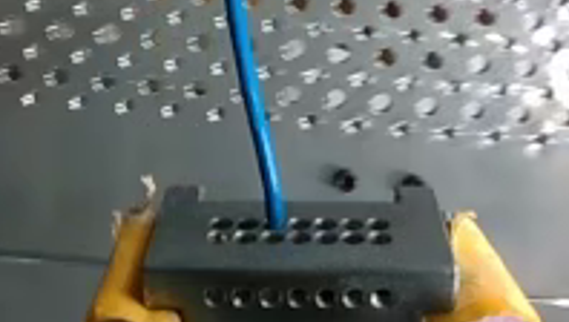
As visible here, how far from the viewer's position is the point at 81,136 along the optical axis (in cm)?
37.4

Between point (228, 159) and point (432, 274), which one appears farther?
point (228, 159)

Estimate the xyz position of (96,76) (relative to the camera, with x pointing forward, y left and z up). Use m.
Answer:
(0.370, 0.081, 0.036)

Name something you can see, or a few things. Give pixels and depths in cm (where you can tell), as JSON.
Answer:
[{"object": "connector", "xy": [297, 257], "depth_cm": 11.4}, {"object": "blue cable", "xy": [239, 18]}]

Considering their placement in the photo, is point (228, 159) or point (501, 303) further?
point (228, 159)

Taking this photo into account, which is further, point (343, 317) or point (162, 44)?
point (162, 44)

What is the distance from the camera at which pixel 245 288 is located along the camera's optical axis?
113 millimetres

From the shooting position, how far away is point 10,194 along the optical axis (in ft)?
1.242

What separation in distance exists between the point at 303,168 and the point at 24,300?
0.450ft

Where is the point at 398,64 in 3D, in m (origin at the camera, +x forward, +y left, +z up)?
(0.368, -0.049, 0.041)

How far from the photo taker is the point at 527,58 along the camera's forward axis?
36.8 centimetres

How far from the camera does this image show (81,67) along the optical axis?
36.8 cm

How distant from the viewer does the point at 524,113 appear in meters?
0.375

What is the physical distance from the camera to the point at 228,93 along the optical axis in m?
0.371

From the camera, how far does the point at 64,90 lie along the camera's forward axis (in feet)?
1.214

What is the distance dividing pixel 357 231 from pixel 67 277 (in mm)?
290

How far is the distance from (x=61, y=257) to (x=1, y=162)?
0.049m

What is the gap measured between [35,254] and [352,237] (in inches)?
11.53
